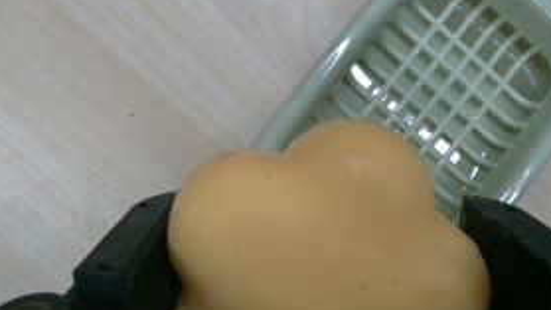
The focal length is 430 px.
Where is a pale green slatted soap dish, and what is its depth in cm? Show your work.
Position in the image: (461, 62)
Edges: (349, 26), (534, 177)
Size in pixels = √((534 − 349)² + (177 − 26)²) = 239 px
Physical size ≈ 8.6 cm
Distance from the camera = focal length × physical size / size in pixels = 430 × 8.6 / 239 = 15.5 cm
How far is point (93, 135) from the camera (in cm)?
16.6
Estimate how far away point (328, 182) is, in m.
0.075
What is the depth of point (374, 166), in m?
0.075
